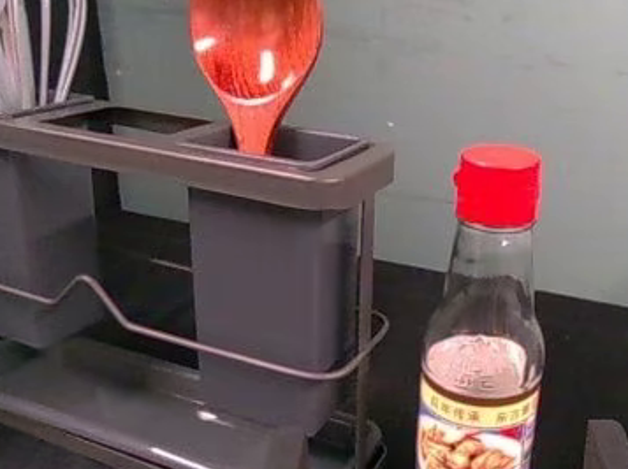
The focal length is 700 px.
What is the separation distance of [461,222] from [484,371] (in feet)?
0.183

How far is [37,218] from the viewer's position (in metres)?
0.341

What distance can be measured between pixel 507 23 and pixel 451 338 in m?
0.585

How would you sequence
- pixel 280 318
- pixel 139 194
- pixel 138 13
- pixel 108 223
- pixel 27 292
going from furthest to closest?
1. pixel 139 194
2. pixel 138 13
3. pixel 108 223
4. pixel 27 292
5. pixel 280 318

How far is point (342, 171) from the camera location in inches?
9.71

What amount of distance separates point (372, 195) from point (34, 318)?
18.5 cm

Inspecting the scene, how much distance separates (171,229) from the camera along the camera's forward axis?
633 mm

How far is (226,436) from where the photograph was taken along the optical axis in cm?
33.8

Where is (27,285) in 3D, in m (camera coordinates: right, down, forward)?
(-0.135, 0.023, 0.349)

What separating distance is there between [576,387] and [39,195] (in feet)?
1.011

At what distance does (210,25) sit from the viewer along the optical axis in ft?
0.991

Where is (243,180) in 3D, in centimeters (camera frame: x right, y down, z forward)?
(-2.5, -2.0, 25.3)

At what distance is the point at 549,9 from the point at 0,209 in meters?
0.597

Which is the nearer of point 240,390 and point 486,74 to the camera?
point 240,390

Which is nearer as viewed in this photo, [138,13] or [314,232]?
[314,232]

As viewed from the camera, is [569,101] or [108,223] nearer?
[108,223]

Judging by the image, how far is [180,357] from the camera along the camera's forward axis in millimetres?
435

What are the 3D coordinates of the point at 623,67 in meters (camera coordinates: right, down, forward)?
(0.333, -0.180, 0.703)

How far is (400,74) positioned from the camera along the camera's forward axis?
817 millimetres

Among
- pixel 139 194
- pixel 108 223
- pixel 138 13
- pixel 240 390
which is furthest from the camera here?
pixel 139 194

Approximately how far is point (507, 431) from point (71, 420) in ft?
0.683

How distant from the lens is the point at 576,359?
0.429 meters

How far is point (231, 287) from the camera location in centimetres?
28.6
